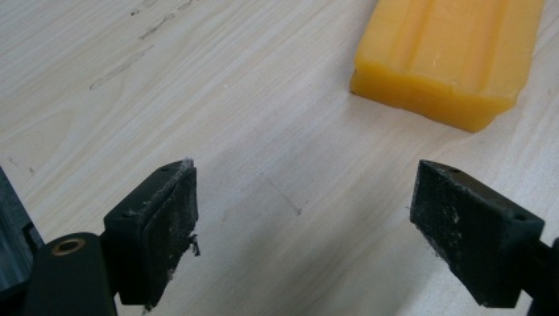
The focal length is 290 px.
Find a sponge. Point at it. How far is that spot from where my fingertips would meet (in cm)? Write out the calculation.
Where the fingertips would meet: pixel (305, 174), depth ≈ 11.2 cm
Sponge: pixel (448, 55), depth ≈ 12.4 cm
Forward = object depth − fingertip depth = 12.4 − 11.2 = 1.2 cm
Right of the fingertips ≈ 6.4 cm
Down from the fingertips ≈ -5.1 cm
Straight-line distance = √(forward² + right² + down²) = √(1.2² + 6.4² + (-5.1)²) = 8.3 cm
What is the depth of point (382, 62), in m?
0.126
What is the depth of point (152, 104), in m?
0.167
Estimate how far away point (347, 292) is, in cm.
12.1
